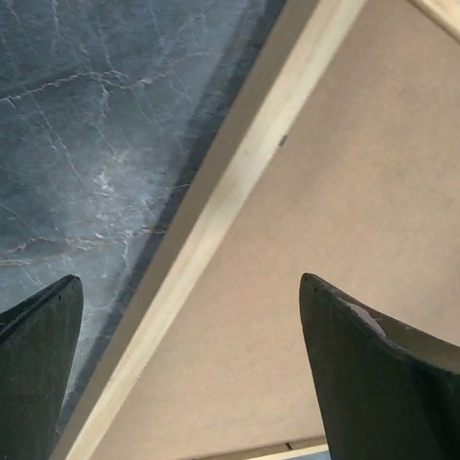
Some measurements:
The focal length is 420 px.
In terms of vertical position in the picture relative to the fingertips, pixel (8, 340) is further down.
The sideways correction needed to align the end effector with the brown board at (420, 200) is 11.8 centimeters right.
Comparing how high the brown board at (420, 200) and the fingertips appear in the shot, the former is higher.
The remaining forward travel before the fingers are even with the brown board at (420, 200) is 6.4 centimeters.
